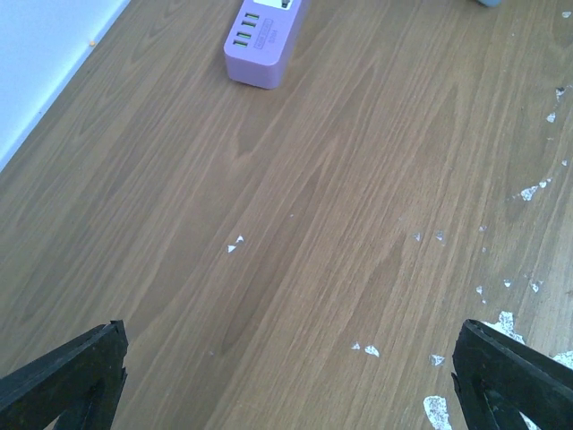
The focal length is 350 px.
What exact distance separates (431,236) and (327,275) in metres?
0.08

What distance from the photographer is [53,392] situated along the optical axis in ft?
0.23

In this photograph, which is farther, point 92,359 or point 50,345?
point 50,345

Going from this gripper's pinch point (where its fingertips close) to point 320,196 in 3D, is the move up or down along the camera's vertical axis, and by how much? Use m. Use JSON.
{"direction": "up", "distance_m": 0.051}

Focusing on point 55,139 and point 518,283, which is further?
point 55,139

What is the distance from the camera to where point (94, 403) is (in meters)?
0.09

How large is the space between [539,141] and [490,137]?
0.03 metres

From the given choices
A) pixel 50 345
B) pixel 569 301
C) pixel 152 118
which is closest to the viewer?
pixel 569 301

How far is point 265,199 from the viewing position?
279mm

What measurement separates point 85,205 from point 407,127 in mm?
283

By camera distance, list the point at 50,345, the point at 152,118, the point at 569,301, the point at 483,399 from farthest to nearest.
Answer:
the point at 152,118, the point at 50,345, the point at 569,301, the point at 483,399

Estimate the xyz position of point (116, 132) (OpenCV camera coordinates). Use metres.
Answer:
(-0.161, -0.083, 0.334)

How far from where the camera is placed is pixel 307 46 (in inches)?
12.96

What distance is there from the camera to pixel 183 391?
23.8cm

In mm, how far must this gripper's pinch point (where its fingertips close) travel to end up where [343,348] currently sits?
149

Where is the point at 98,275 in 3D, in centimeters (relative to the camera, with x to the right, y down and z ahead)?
(-15.1, 4.6, 28.2)

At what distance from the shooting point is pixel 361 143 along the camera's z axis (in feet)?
0.93

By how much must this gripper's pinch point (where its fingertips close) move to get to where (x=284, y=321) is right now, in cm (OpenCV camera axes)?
(-0.1, 3.7, 14.8)

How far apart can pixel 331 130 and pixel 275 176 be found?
6.1 centimetres

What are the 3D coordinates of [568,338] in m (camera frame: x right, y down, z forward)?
(0.171, 0.072, 0.209)

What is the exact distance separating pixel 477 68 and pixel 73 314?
382 millimetres

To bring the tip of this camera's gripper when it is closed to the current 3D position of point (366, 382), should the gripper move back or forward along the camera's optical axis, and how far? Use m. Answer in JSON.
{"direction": "forward", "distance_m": 0.125}

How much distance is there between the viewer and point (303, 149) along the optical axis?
11.39 inches

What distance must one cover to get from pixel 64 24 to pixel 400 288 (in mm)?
427

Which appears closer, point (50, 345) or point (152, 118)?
point (50, 345)

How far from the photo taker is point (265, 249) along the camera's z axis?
10.41 inches

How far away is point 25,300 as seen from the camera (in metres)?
0.29
